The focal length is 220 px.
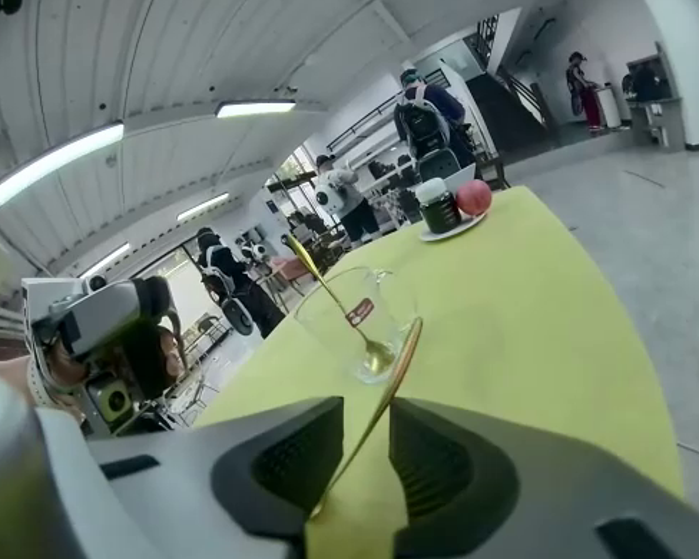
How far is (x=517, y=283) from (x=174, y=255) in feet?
17.434

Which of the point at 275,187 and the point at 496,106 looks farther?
the point at 275,187

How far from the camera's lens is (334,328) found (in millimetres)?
170

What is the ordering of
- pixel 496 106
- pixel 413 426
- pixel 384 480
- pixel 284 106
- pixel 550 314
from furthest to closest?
1. pixel 496 106
2. pixel 284 106
3. pixel 550 314
4. pixel 384 480
5. pixel 413 426

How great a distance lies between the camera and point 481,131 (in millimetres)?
3080

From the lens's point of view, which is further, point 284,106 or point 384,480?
point 284,106

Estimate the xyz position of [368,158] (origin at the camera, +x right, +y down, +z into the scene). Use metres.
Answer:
(0.297, -2.007, 3.332)

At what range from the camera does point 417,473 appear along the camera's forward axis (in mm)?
70

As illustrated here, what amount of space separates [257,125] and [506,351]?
3761 millimetres

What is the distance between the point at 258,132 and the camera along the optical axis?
114.98 inches

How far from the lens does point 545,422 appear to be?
0.077 meters

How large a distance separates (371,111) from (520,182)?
2.956 metres

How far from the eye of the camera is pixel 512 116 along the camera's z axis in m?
2.761

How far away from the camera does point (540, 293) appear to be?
0.150 meters

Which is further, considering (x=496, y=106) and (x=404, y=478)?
(x=496, y=106)

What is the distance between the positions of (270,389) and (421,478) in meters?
0.268

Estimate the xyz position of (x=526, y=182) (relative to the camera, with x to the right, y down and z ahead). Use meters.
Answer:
(2.338, -1.342, 2.251)

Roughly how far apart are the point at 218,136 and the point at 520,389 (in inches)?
142.03

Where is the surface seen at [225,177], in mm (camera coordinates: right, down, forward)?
(-2247, -1859, 3486)

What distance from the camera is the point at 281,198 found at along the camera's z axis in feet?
14.830

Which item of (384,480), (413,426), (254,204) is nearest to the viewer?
(413,426)

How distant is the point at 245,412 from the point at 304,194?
16.212ft

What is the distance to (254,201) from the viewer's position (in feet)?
14.392
